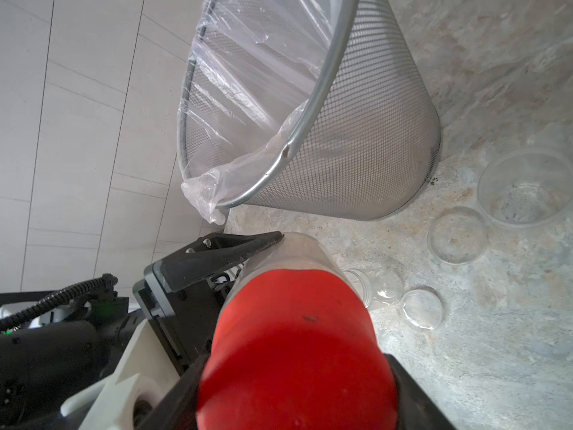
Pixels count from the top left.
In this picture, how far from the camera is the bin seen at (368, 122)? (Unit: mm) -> 210 millimetres
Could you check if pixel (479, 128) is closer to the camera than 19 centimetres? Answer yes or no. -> no
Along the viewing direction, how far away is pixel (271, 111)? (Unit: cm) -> 34.7 centimetres
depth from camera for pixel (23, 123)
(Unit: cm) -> 51.2 centimetres
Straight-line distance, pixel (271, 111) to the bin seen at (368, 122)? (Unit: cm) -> 17.5 centimetres
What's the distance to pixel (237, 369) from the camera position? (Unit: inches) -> 2.8 inches
